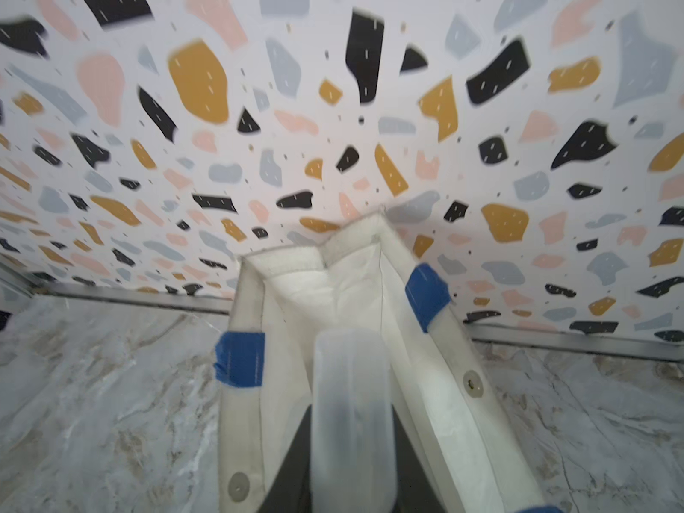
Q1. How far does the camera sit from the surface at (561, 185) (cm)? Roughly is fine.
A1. 26 cm

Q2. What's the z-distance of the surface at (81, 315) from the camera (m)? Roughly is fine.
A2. 0.54 m

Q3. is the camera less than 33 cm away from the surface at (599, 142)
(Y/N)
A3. Y

